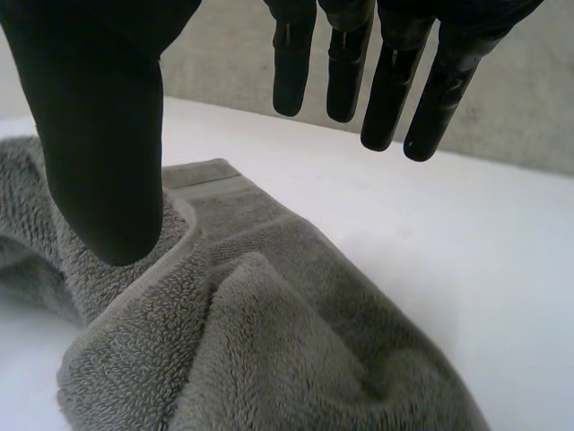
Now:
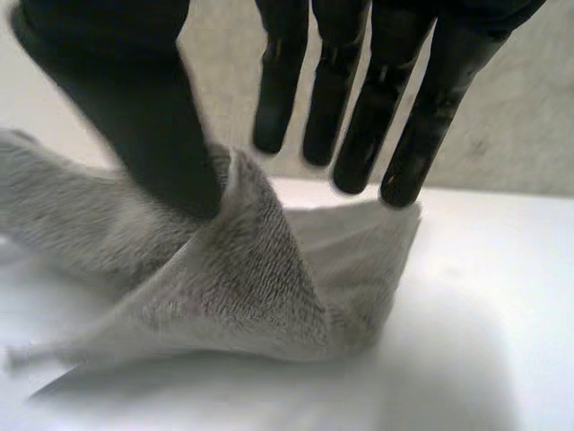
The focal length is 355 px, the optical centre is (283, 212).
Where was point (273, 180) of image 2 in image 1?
[275, 122]
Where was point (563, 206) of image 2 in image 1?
[536, 180]
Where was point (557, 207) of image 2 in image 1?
[529, 181]
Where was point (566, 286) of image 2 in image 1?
[499, 255]
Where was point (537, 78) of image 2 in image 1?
[541, 51]
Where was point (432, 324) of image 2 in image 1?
[378, 273]
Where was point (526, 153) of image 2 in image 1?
[516, 126]
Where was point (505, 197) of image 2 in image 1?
[486, 166]
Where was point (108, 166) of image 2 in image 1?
hidden
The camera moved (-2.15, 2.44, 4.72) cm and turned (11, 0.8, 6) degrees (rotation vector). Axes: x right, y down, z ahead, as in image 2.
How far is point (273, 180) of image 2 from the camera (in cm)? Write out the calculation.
In image 1: (275, 122)
Lens distortion: small
With the camera's turn undone = (275, 122) rotated by (-11, -0.8, -6) degrees = (265, 193)
Shift in y = 193 - 180 = 13 px
Pixels from centre = 193 - 212 = -19 px
Depth = (focal length * move down - pixels from centre * move ahead) / shift = (355 * 2.44 - (-19) * 4.72) / 13 = (866.2 - (-89.68)) / 13 = 955.88 / 13 = 73.5 cm
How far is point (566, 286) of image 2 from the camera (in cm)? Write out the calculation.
In image 1: (499, 255)
Lens distortion: small
With the camera's turn undone = (499, 255) rotated by (-11, -0.8, -6) degrees = (507, 302)
Shift in x = 507 - 566 = -59 px
Pixels from centre = 507 - 283 = 224 px
Depth = (focal length * move right - pixels from centre * move ahead) / shift = (355 * (-2.15) - 224 * 4.72) / (-59) = (-763.25 - 1057.28) / (-59) = -1820.53 / (-59) = 30.9 cm
